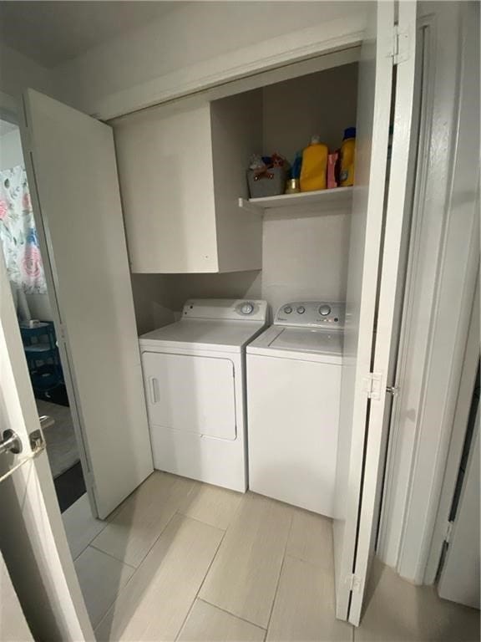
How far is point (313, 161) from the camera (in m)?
1.605
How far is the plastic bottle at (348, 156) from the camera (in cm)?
150.9
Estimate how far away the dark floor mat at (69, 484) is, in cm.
188.3
